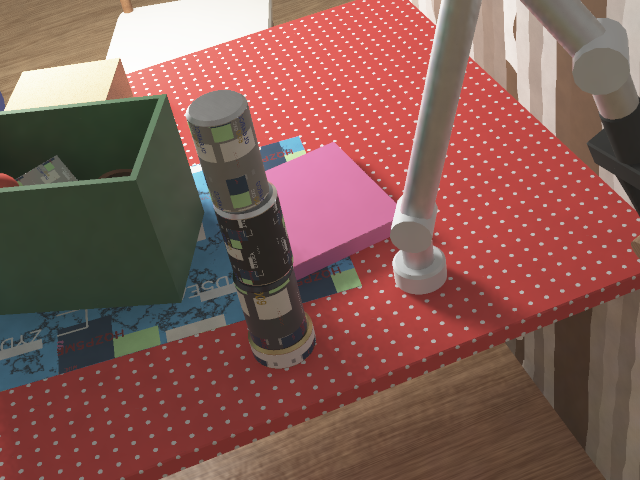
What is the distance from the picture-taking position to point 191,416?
3.703ft

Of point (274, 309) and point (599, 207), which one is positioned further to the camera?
point (599, 207)

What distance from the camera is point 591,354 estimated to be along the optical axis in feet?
5.246

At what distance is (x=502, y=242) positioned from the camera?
1.273 m

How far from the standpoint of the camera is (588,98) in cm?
129.5

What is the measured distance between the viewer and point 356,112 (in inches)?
62.19

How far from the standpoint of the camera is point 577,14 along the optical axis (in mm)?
896

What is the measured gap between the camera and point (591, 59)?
89.4 centimetres

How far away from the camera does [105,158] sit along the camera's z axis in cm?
136.6

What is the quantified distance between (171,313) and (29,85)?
63.3 centimetres

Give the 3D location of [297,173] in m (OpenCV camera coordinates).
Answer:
(-0.035, -0.104, 1.427)

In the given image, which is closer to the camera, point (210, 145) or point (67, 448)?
point (210, 145)

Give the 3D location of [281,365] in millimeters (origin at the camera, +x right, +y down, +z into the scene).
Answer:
(-49, 159, 1154)

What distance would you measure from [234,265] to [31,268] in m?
0.360

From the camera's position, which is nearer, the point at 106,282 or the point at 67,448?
the point at 67,448

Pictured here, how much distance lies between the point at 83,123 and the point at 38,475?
50.7cm

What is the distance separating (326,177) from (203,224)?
20.4cm
